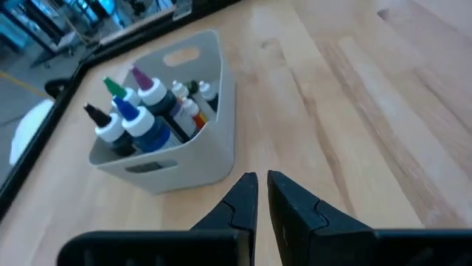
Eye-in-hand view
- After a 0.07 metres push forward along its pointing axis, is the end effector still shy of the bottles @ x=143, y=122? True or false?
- True.
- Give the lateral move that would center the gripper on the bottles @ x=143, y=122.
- Left: 0.096 metres.
